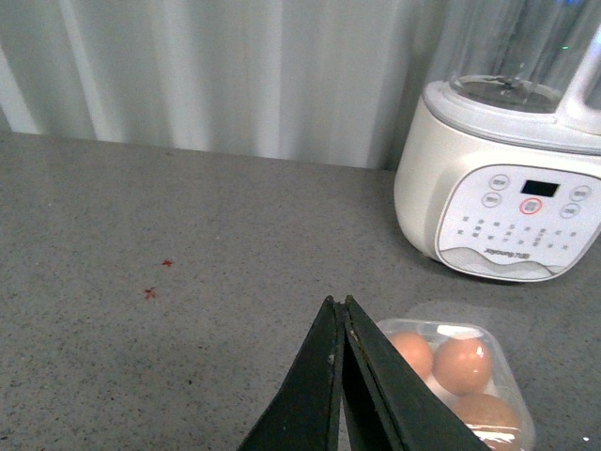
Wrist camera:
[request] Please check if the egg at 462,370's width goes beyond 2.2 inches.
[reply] No.
